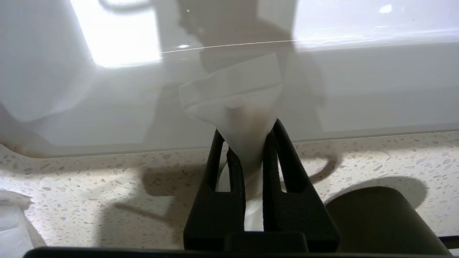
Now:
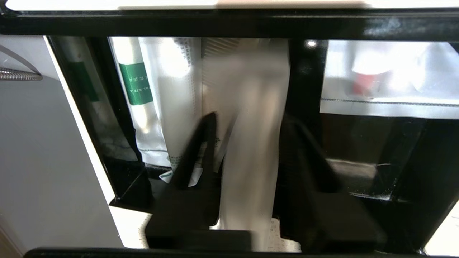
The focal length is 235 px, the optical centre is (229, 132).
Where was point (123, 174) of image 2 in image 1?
out of view
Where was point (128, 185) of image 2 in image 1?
out of view
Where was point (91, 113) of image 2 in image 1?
out of view
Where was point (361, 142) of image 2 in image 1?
out of view
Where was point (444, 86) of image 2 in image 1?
out of view
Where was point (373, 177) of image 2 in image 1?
out of view
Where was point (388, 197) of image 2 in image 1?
out of view
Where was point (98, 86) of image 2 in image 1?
out of view
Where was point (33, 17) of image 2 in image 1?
out of view
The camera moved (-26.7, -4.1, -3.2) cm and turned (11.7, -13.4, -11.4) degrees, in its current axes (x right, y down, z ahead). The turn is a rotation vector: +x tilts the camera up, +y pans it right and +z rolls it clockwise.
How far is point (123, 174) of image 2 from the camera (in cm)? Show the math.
Match in image 1: out of view, so can't triangulate
Depth by eye ≈ 18.0 cm
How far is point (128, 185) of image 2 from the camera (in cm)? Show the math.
Match in image 1: out of view, so can't triangulate
Depth by eye ≈ 18.5 cm
